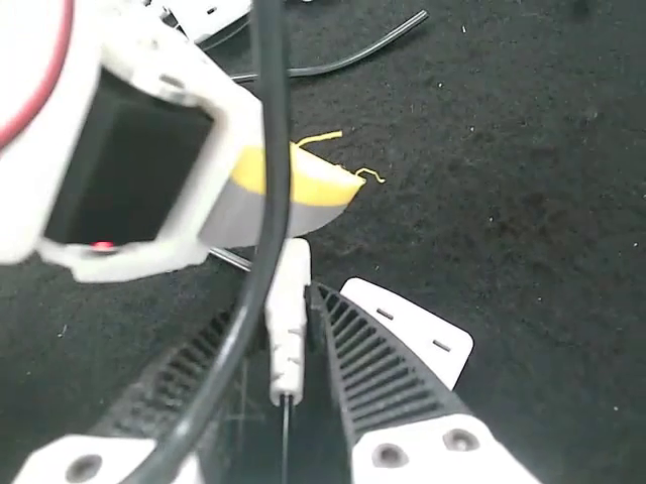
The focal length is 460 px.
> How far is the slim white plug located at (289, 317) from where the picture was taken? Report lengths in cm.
11.8
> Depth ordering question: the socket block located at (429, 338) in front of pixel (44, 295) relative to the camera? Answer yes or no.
yes
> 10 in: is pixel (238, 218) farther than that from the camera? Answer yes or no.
no
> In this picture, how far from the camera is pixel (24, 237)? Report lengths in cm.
8.1
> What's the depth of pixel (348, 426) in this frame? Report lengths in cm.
8.1
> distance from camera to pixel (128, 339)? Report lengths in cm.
18.0
